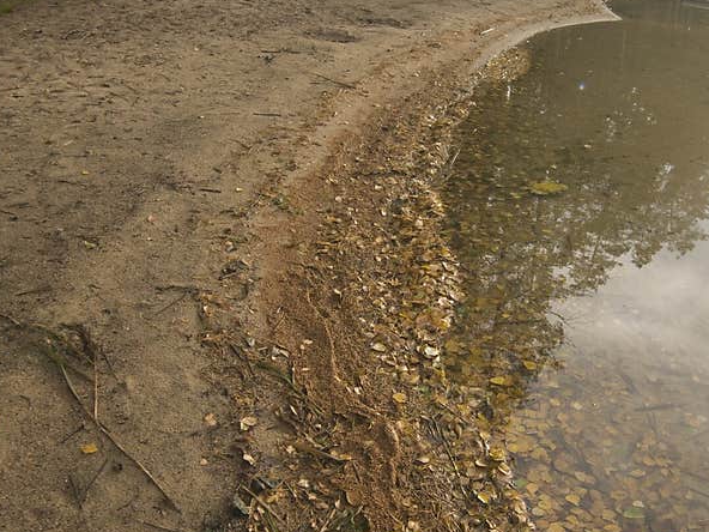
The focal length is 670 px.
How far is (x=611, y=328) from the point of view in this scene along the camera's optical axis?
676 cm

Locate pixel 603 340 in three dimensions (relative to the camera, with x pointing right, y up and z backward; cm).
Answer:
(250, -75, -656)

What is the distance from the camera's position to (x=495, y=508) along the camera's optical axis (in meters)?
4.72

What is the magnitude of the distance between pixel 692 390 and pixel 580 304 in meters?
1.60

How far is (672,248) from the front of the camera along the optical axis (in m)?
8.43

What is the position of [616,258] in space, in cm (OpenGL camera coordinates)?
(325, 10, -814)

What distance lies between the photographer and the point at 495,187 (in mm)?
9588

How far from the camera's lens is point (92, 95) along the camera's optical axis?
10.5m

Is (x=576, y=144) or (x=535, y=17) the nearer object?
(x=576, y=144)

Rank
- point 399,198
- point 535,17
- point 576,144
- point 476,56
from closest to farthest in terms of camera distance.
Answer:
point 399,198 < point 576,144 < point 476,56 < point 535,17

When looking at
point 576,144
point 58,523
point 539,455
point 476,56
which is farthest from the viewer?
point 476,56

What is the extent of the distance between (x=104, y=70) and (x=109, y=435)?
8.15 m

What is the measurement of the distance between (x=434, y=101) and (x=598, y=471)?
871 cm

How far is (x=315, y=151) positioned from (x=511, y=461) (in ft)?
19.1

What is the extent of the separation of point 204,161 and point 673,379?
6124 millimetres

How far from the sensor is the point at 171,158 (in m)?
8.83

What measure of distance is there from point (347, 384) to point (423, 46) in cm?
1124

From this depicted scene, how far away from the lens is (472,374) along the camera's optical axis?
19.8ft

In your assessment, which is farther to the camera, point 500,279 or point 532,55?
point 532,55

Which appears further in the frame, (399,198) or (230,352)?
(399,198)

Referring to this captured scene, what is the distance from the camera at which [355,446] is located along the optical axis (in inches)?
199

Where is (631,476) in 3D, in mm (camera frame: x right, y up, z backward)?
(2163, -1641, -4998)

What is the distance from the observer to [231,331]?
6.01m
